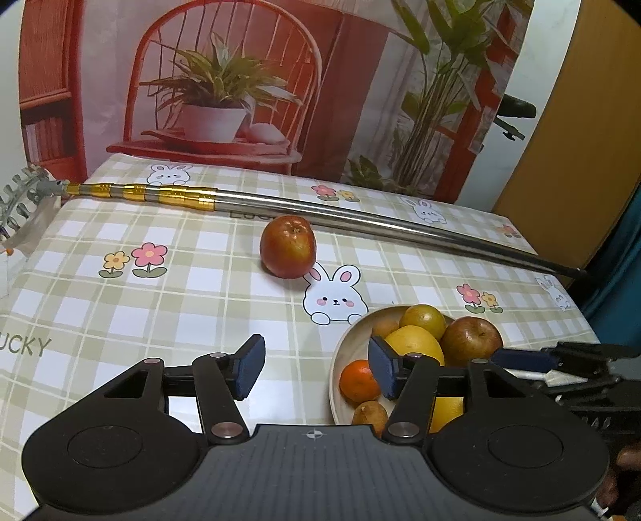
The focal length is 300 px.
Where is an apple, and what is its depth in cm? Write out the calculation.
Location: (288, 241)
Edge pixels: (288, 215), (288, 278)
Apparent span = 278 - 215 = 63 px
Actual span ≈ 6.5 cm
Distance = focal length * actual span / apparent span = 300 * 6.5 / 63 = 31.0 cm
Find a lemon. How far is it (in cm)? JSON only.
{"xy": [410, 339], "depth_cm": 22.7}
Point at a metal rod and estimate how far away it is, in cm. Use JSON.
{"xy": [199, 198], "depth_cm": 35.8}
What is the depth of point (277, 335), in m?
0.268
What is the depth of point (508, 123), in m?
0.823
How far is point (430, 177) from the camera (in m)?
0.769
